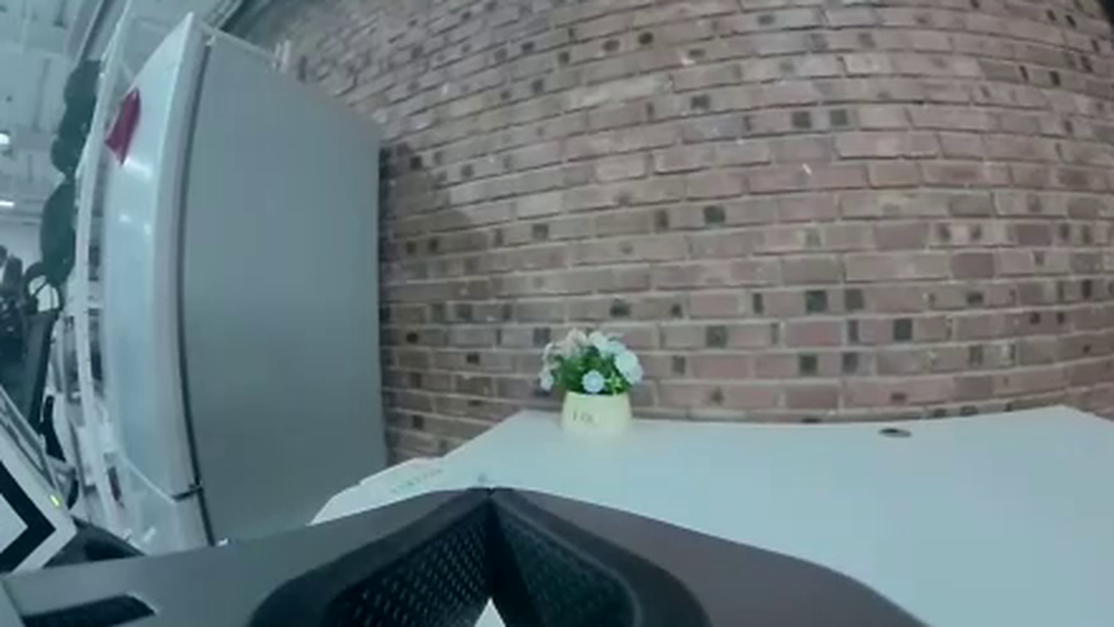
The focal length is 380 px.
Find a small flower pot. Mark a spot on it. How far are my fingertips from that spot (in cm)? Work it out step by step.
Where the fingertips would meet: pixel (486, 473), depth ≈ 10.7 cm
Small flower pot: pixel (589, 415), depth ≈ 62.5 cm
Forward = object depth - fingertip depth = 62.5 - 10.7 = 51.8 cm
Right of the fingertips ≈ 14.3 cm
Down from the fingertips ≈ 15.3 cm
Total distance = √(forward² + right² + down²) = √(51.8² + 14.3² + 15.3²) = 55.9 cm
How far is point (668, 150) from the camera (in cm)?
69.1
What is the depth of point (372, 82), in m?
1.004
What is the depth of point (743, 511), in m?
0.353
